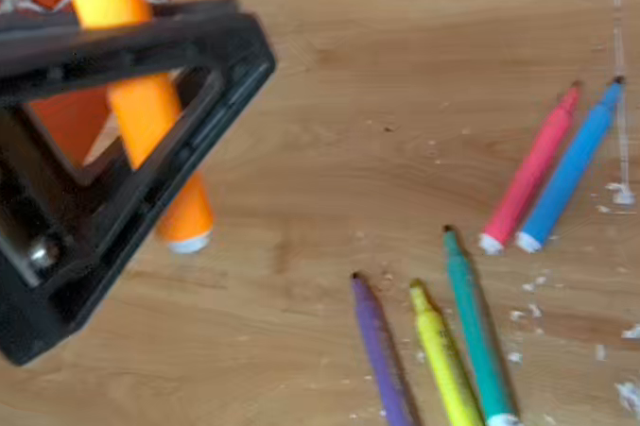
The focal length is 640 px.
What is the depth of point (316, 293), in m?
0.445
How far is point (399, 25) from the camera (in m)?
0.555
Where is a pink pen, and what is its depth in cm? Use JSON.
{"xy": [545, 145], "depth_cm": 40.4}
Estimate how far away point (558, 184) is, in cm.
38.5
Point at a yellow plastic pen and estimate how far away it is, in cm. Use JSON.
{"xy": [445, 366], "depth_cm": 35.9}
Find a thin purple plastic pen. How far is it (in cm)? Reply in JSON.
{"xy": [375, 334], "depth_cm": 39.6}
